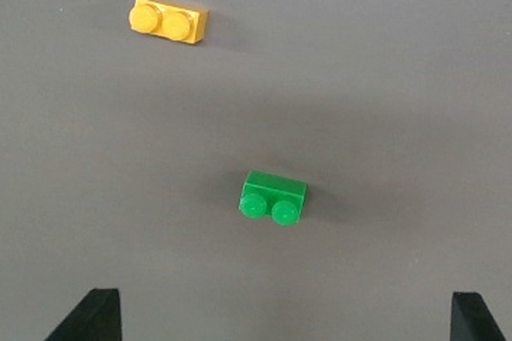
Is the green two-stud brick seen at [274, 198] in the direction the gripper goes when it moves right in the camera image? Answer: No.
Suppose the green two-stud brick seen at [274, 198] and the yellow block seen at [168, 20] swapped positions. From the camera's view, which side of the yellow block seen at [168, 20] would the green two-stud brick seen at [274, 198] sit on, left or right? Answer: Left.
